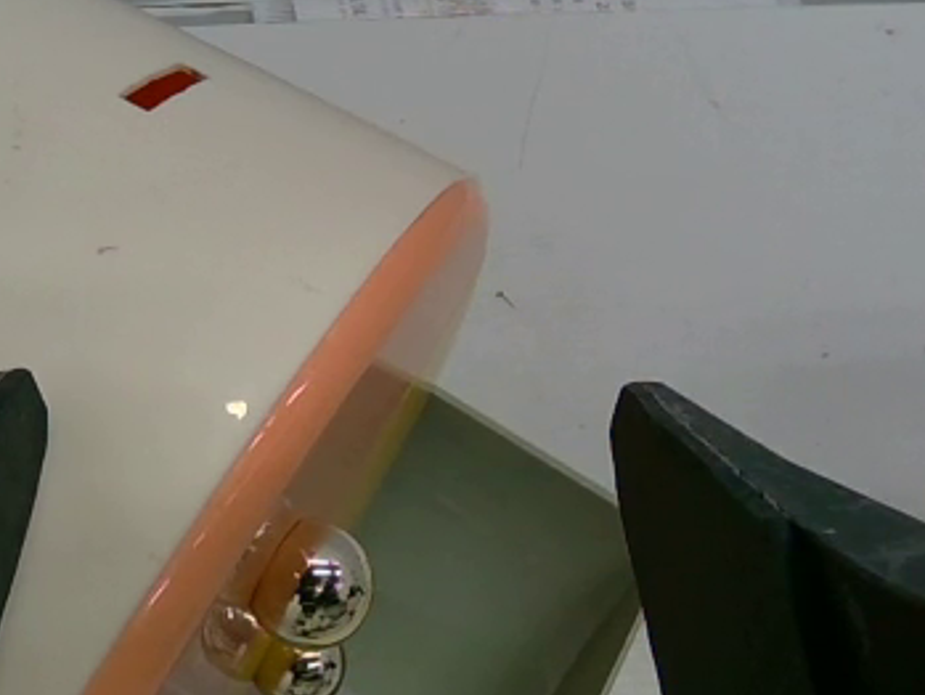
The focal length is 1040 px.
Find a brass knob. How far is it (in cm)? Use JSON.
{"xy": [295, 675], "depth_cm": 24.2}
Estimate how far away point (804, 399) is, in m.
0.460
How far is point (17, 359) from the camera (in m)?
0.156
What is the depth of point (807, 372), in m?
0.467
